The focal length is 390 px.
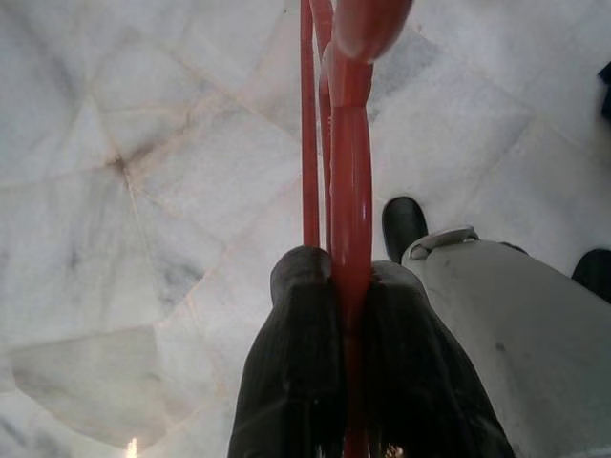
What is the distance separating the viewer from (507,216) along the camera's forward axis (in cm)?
63.9

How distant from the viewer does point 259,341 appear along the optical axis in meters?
0.070

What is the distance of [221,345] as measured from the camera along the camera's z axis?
0.741m

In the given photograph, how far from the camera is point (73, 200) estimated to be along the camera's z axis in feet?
2.529

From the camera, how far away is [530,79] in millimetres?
620

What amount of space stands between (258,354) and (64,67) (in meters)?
0.901

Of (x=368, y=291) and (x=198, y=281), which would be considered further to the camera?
(x=198, y=281)

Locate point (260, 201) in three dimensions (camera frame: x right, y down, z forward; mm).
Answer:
(-90, -48, 704)

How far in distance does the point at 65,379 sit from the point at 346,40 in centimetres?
97.7

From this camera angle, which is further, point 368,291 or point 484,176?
point 484,176

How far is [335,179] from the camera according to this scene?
0.080 m

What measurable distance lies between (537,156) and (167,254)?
67.1 centimetres

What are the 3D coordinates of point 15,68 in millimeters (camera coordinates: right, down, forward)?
(-595, -325, 781)

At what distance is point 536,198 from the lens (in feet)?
2.069

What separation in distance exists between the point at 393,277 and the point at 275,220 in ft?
2.061

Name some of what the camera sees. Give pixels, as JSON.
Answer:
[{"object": "red hanger", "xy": [348, 144]}]

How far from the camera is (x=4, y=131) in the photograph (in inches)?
31.40

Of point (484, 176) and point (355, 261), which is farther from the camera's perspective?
point (484, 176)
